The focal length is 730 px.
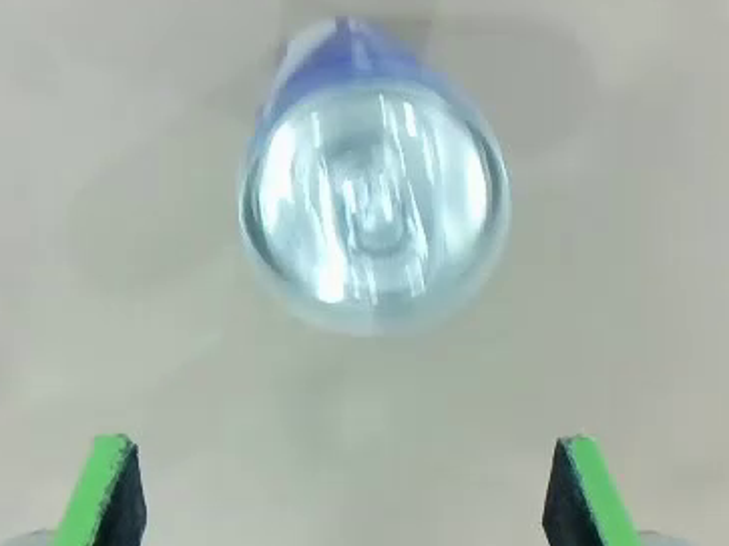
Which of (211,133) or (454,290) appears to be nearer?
(454,290)

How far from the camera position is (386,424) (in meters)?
0.322

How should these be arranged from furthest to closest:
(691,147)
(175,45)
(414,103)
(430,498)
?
(430,498)
(691,147)
(175,45)
(414,103)

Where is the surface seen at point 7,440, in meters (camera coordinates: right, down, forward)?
(-0.172, 0.081, 0.318)

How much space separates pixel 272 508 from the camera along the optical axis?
34.2cm

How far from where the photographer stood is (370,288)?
0.154m

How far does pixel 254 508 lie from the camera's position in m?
0.341

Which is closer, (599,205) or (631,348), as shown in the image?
(599,205)

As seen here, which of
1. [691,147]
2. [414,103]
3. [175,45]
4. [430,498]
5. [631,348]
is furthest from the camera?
[430,498]

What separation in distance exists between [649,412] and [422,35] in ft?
0.679

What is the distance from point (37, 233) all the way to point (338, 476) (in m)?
0.174

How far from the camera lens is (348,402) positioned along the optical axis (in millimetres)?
316

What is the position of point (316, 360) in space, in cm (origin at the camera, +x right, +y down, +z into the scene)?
(-2.0, 3.7, 30.6)

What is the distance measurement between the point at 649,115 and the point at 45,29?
0.233m

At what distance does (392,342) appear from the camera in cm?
30.4

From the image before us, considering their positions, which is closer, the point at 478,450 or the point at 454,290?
the point at 454,290

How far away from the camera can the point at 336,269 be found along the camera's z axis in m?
0.152

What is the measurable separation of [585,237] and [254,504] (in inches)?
7.77

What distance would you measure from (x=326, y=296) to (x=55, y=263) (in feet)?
0.569

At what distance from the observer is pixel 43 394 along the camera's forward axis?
307mm

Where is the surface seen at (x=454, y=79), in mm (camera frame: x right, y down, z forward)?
(33, -71, 260)

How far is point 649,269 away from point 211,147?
187 millimetres

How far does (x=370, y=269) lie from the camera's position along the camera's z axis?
0.499 ft
